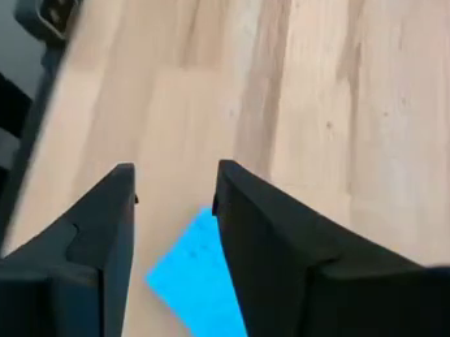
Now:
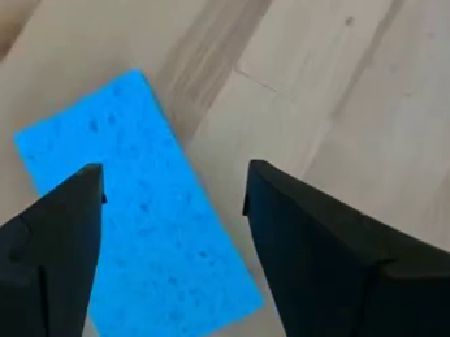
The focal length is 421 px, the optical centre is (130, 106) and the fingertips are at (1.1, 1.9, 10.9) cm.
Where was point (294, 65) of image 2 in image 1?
[308, 166]
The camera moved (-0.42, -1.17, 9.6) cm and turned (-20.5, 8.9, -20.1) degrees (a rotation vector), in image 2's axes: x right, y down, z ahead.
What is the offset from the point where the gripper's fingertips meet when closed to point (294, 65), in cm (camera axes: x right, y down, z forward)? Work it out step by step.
Match in image 1: (308, 166)
Lens distortion: small
With the camera's turn undone = (308, 166) rotated by (20.5, -8.9, 20.1) degrees = (231, 61)
Shift in x = 231 − 294 = -63 px
Pixels from centre = 231 − 130 = 101 px
Depth = (focal length × move right − pixels from centre × move ahead) / shift = (421 × (-0.42) − 101 × 9.6) / (-63) = (-176.82 − 969.6) / (-63) = -1146.42 / (-63) = 18.2 cm
Right of the camera = (x − centre x) × depth / focal length = (294 − 130) × 18.2 / 421 = 7.1 cm
Down from the camera = (y − centre y) × depth / focal length = (65 − 106) × 18.2 / 421 = -1.8 cm
From the fingertips = (right, down, depth) − fingertips = (7.1, -1.8, 18.2) − (1.1, 1.9, 10.9) = (6.0, -3.7, 7.3) cm
Between the fingers? no
